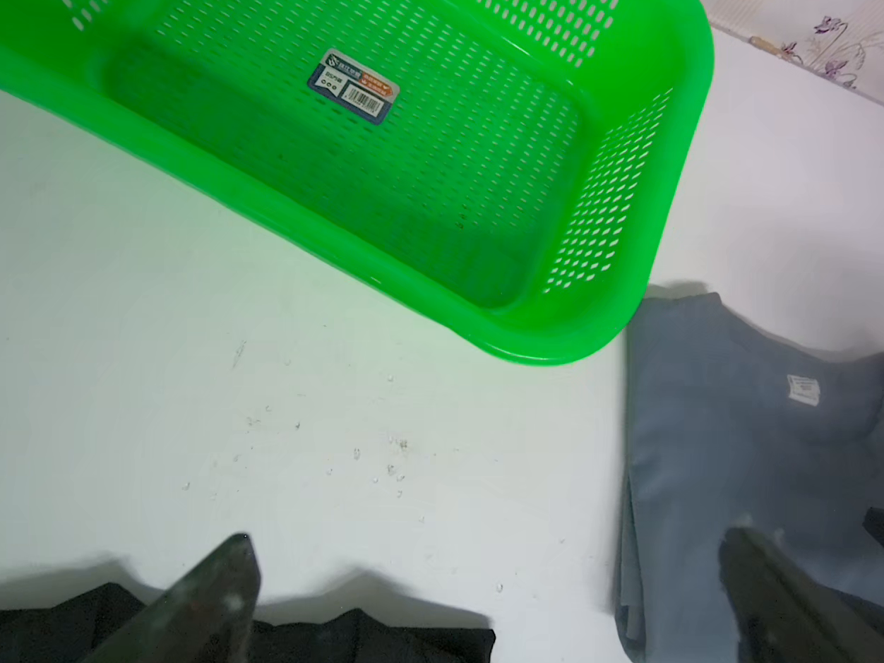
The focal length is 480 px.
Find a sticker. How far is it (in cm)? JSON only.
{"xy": [345, 82], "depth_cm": 32.8}
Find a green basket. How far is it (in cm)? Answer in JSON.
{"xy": [214, 11], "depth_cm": 31.7}
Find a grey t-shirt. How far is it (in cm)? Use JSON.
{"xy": [779, 440], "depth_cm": 34.1}
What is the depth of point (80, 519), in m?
0.240
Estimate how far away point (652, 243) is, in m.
0.252
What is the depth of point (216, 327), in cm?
27.6
